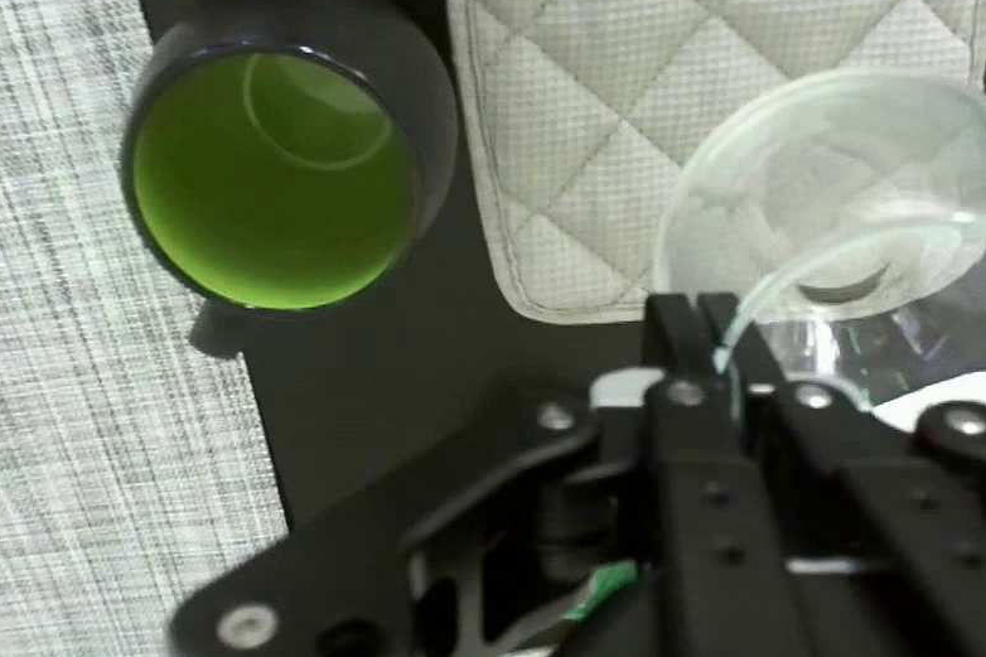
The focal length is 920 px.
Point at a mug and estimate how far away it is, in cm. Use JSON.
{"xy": [285, 168], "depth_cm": 36.1}
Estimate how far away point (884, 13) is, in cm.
35.7
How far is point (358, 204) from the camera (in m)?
0.343
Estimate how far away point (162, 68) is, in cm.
25.6
